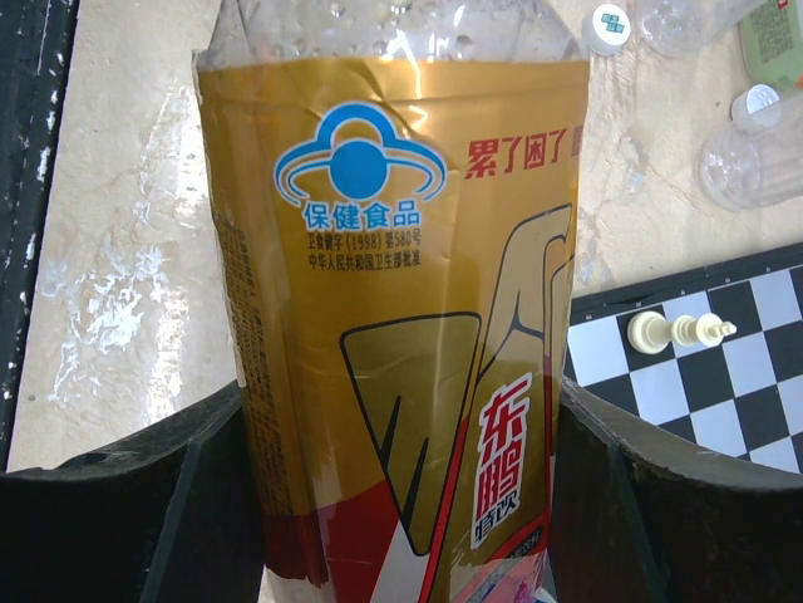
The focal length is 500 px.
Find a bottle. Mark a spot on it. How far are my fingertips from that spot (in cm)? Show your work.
Where the fingertips would meet: at (406, 368), depth ~ 14.9 cm
Bottle: at (750, 162), depth ~ 30.9 cm
Ahead = object depth - fingertip depth = 30.9 - 14.9 = 16.0 cm
Right of the fingertips ~ 21.7 cm
Down from the fingertips ~ -11.1 cm
Distance = sqrt(ahead**2 + right**2 + down**2) = sqrt(16.0**2 + 21.7**2 + (-11.1)**2) = 29.2 cm
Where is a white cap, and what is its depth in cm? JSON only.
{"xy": [606, 28], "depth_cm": 32.6}
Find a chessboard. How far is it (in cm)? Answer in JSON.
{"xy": [732, 396], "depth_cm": 31.3}
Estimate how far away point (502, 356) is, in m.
0.081
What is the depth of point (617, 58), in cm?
34.0
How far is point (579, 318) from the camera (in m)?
0.292
